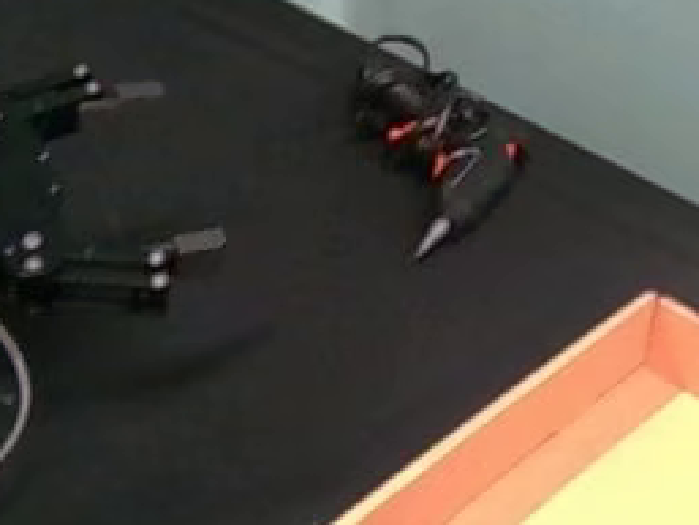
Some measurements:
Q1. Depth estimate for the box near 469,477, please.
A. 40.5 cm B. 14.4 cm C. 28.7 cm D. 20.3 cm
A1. A

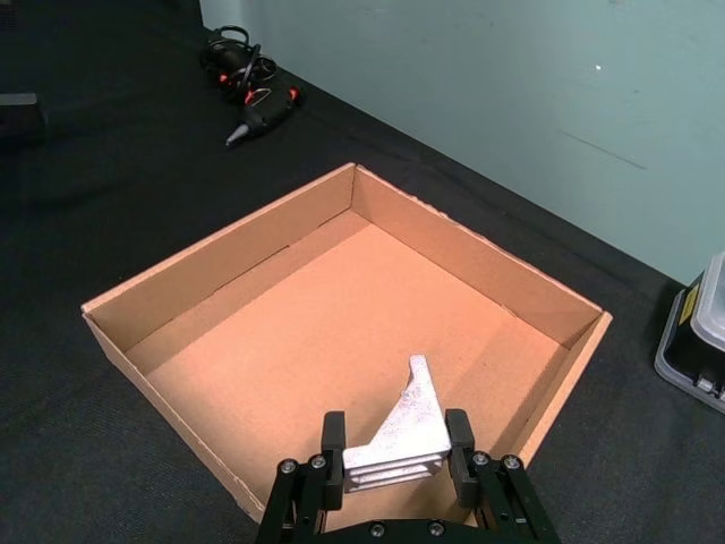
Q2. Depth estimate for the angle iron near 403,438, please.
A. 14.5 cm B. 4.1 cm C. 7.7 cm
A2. A

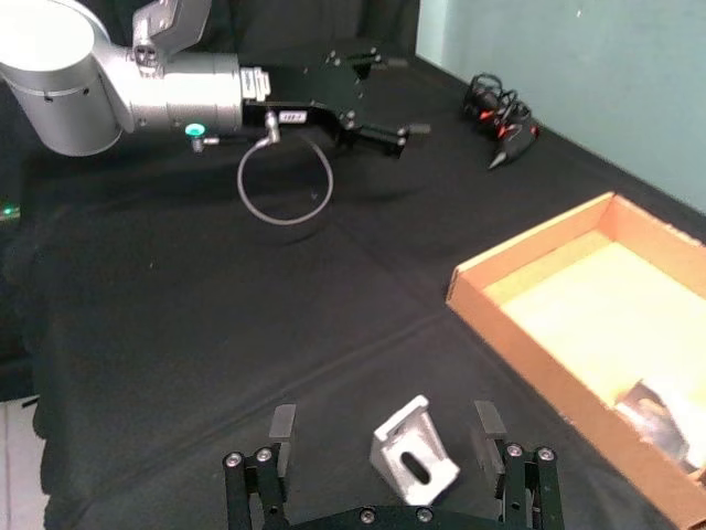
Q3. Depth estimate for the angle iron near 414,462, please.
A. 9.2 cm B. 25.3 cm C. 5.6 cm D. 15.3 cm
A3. B

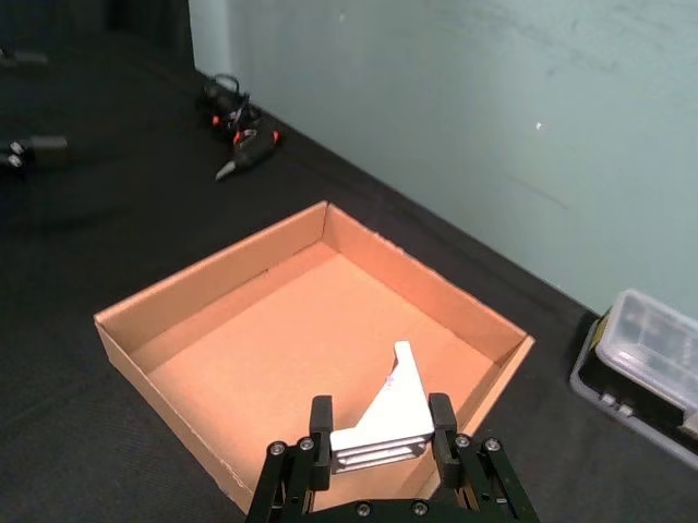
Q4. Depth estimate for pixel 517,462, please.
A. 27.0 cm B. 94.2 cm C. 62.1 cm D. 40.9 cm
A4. A

